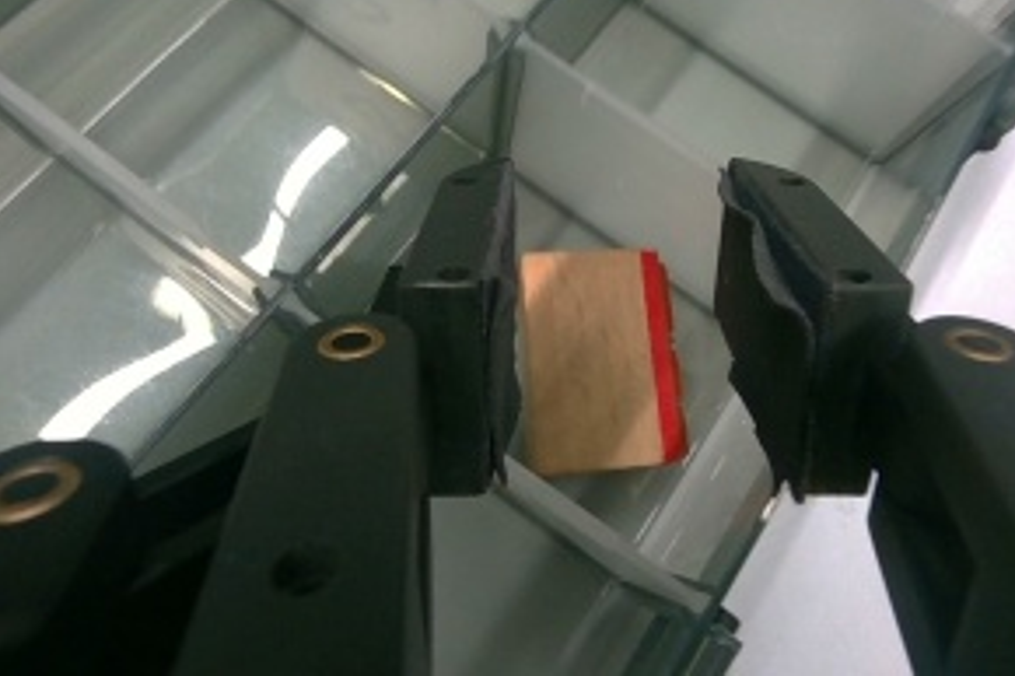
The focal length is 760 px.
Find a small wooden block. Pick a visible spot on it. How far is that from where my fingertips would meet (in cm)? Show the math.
Where the fingertips would meet: pixel (635, 269), depth ≈ 11.2 cm
Small wooden block: pixel (607, 418), depth ≈ 11.0 cm
Ahead = object depth − fingertip depth = 11.0 − 11.2 = -0.2 cm
Right of the fingertips ≈ -0.4 cm
Down from the fingertips ≈ 2.1 cm
Total distance = √(ahead² + right² + down²) = √((-0.2)² + (-0.4)² + 2.1²) = 2.1 cm
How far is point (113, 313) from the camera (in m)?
0.129
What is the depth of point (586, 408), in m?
0.110
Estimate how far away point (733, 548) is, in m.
0.092
